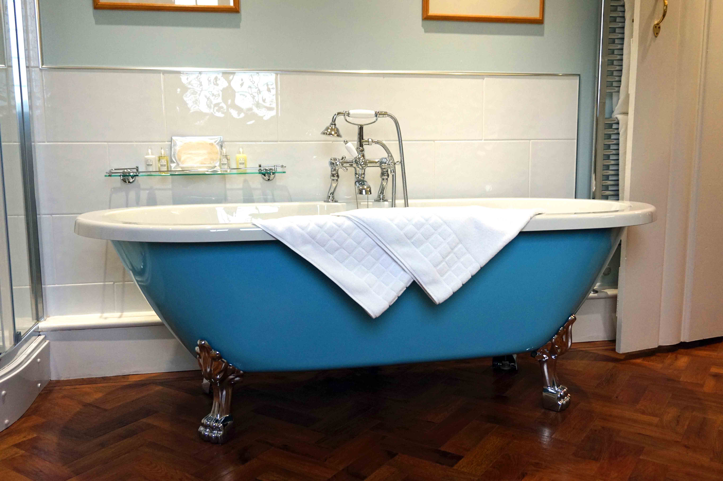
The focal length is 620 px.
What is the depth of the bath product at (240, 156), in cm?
221.3
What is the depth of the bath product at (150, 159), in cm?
215.6
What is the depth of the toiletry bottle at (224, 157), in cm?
221.2
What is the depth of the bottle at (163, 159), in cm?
216.4
